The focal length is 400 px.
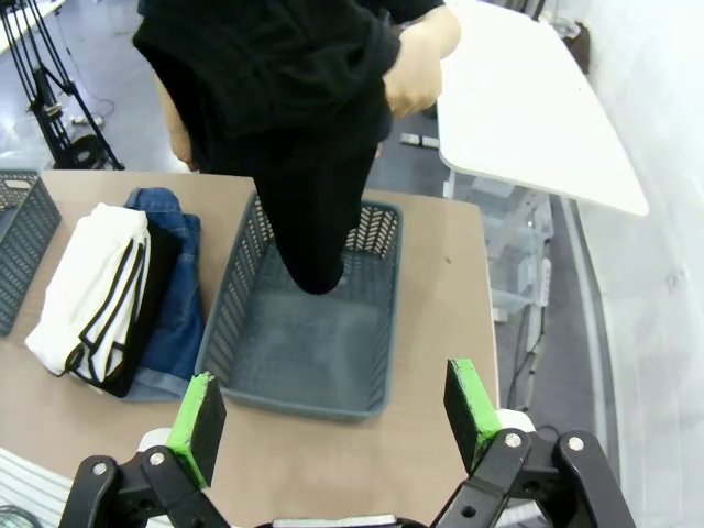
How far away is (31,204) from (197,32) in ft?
1.993

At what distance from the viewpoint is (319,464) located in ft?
1.638

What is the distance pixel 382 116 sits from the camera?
267mm

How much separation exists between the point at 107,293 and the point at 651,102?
2005 millimetres

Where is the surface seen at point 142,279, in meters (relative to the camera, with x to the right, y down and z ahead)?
(-0.304, 0.009, 0.530)

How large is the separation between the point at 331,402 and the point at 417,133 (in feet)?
6.329

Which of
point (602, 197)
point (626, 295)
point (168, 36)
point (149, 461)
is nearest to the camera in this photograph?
point (149, 461)

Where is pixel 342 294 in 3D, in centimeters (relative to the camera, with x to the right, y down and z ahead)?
(-1.4, 3.2, 62.6)

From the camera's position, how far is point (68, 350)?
442 mm

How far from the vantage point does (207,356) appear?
0.450 meters

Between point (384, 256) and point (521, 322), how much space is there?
49.30 inches

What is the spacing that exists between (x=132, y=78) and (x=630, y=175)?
2.930m

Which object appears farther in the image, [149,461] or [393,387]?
[393,387]

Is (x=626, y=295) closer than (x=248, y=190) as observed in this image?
No

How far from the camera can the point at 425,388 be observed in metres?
0.566

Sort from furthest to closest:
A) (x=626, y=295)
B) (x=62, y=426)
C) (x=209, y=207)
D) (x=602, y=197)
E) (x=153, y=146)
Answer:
(x=153, y=146)
(x=626, y=295)
(x=602, y=197)
(x=209, y=207)
(x=62, y=426)

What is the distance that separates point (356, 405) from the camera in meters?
0.543

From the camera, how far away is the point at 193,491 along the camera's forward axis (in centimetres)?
7.8

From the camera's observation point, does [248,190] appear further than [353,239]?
Yes

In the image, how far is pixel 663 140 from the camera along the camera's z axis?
4.043 ft

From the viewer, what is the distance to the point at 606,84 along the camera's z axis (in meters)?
1.645

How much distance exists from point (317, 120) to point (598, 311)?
6.149 feet

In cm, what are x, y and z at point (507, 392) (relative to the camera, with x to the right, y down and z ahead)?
(62.7, 47.7, 148.6)
